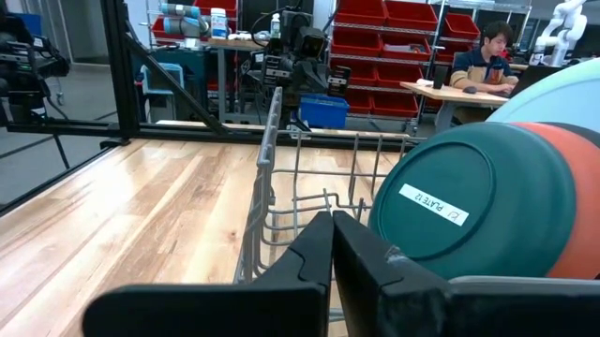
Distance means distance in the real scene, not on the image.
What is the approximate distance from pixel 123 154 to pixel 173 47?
6.508 ft

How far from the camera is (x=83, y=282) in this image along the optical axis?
311 mm

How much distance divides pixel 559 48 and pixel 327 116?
212.3 cm

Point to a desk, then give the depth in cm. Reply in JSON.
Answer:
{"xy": [448, 94], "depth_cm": 207.9}

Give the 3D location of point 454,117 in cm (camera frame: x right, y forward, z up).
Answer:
(124.3, 246.1, 42.9)

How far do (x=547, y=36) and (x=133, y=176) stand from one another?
3448 mm

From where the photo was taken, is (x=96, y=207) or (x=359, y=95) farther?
(x=359, y=95)

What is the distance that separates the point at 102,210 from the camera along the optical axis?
43.5 centimetres

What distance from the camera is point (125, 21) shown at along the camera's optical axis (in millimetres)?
638

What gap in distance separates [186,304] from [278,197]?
474mm

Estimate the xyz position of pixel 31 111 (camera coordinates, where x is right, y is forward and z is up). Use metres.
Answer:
(-0.634, 0.706, 0.137)

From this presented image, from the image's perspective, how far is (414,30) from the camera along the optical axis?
3304mm

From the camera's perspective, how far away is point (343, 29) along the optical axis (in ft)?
10.952

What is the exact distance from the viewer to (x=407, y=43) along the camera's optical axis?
11.332ft

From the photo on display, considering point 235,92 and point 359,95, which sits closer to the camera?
point 235,92

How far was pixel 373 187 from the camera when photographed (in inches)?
21.75

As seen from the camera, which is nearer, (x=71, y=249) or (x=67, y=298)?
(x=67, y=298)

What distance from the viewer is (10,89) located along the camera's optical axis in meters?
0.665
